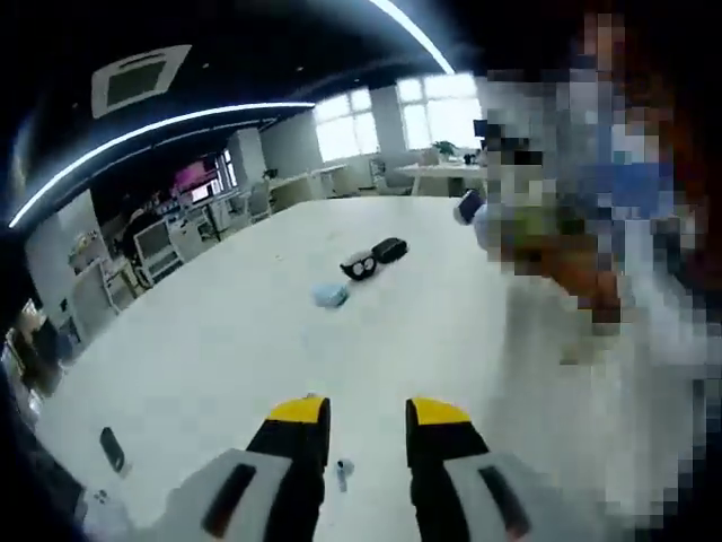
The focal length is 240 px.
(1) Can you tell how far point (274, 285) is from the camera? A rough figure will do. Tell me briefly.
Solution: From the lens, point (274, 285) is about 0.53 meters away.
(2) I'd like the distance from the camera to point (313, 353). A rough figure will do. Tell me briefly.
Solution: From where the picture was taken, point (313, 353) is about 0.33 meters away.
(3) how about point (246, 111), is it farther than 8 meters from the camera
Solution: No.
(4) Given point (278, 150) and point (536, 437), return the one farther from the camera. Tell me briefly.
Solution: Between point (278, 150) and point (536, 437), the more distant from the lens is point (278, 150).
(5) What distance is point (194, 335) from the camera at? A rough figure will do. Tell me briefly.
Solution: Seen from the camera, point (194, 335) lies at a depth of 0.40 meters.
